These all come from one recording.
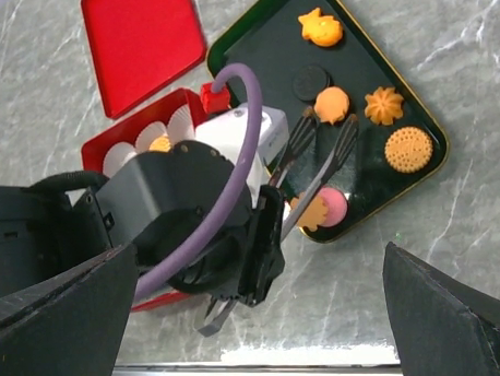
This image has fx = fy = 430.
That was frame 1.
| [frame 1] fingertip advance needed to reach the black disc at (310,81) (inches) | 14.3 |
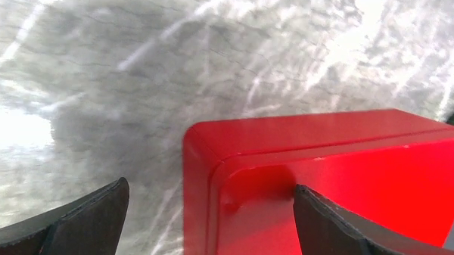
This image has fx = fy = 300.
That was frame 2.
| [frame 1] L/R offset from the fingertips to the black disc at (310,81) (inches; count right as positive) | 1.9 |
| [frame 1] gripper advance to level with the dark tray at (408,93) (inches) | 11.6 |
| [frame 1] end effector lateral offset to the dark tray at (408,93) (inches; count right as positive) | 5.8 |
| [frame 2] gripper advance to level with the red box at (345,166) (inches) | 0.5 |
